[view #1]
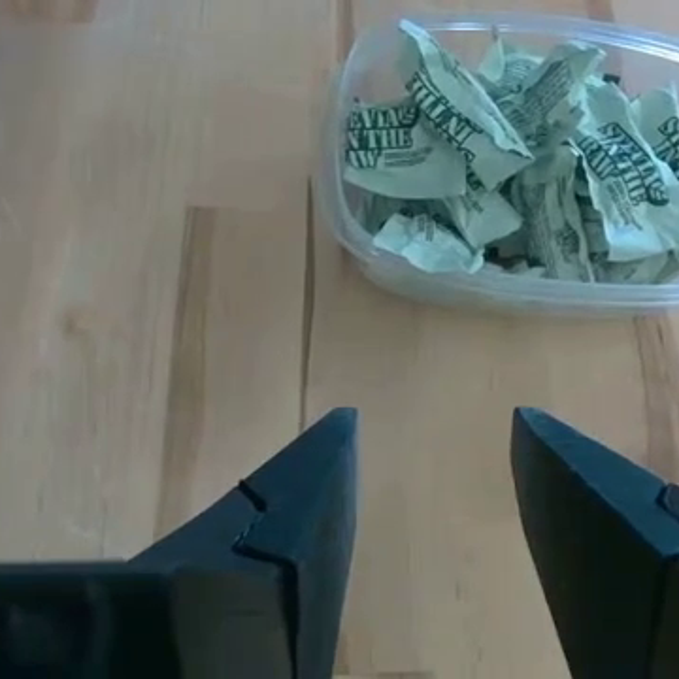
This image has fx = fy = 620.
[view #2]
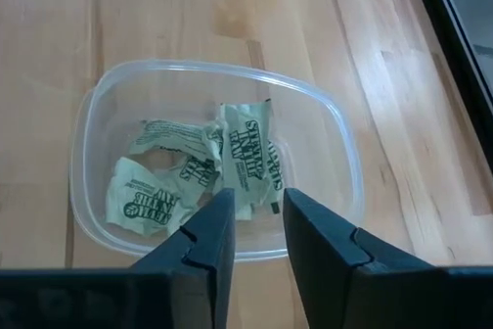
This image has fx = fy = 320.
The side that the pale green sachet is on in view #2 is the left.
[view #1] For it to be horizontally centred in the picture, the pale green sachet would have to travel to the left.
